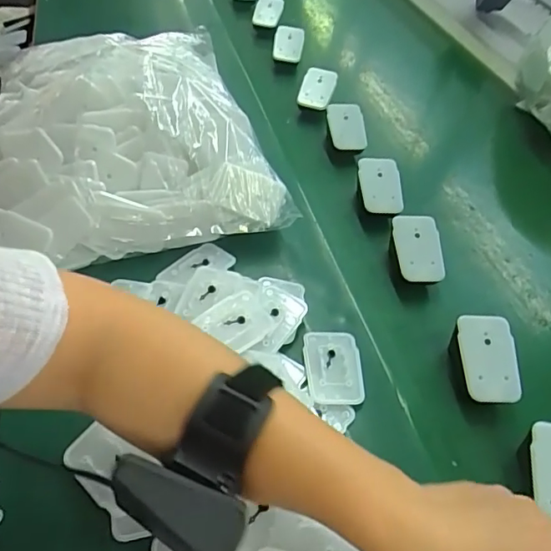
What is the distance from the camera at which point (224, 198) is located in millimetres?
465

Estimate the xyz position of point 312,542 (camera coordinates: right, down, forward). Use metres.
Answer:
(0.022, 0.160, 0.302)

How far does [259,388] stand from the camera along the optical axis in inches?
10.31

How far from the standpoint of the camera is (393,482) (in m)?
0.250

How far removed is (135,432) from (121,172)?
11.16 inches

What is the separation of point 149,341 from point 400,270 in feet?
0.862

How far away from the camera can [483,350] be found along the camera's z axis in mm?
392

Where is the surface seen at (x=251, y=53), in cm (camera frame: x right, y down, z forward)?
(-3.8, -35.3, 80.3)

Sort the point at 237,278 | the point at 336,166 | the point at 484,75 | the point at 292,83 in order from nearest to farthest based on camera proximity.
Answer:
the point at 237,278, the point at 336,166, the point at 292,83, the point at 484,75

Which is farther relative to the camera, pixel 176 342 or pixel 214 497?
pixel 176 342

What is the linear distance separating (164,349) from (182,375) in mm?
18

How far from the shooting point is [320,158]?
0.613 metres

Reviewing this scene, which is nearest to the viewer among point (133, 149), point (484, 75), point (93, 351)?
point (93, 351)

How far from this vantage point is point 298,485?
24.0 centimetres

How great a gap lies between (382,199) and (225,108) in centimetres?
18.3

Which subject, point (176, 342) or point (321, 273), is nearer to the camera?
point (176, 342)

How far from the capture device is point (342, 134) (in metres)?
0.580

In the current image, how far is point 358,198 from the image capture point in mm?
536

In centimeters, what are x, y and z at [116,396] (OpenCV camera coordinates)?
(-8.6, 6.6, 27.4)

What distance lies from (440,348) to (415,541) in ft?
0.732

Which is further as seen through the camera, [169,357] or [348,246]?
[348,246]

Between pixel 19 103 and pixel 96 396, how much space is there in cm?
35.7

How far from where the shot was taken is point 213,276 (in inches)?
17.19
